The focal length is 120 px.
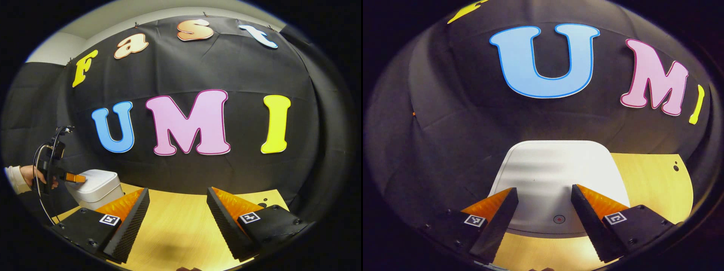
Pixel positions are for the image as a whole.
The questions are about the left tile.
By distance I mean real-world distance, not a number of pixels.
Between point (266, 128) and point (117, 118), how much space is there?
84.7 cm

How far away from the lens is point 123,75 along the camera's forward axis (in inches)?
23.33

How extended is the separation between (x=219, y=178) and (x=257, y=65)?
73.3 cm

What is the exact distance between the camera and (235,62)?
1.459ft

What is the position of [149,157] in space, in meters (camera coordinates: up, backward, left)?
(-0.147, -0.691, 0.183)

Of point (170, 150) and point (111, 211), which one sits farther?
point (170, 150)

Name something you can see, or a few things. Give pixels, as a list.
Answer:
- bare wooden table [179, 226]
- white desktop bin [97, 188]

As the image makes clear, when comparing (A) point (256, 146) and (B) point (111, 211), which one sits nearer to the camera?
(B) point (111, 211)

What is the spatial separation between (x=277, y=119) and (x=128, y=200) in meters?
0.667

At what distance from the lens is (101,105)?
67.4cm

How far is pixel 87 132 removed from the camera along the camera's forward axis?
0.766 meters

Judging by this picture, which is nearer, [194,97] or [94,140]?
[194,97]

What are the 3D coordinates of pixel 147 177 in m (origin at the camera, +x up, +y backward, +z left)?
(-0.315, -0.737, 0.216)

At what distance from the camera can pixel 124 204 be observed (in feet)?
0.310

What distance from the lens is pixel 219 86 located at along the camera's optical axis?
1.640 ft

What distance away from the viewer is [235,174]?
58.4cm

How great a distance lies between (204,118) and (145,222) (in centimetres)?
66.7

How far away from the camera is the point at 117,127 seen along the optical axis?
2.262 feet
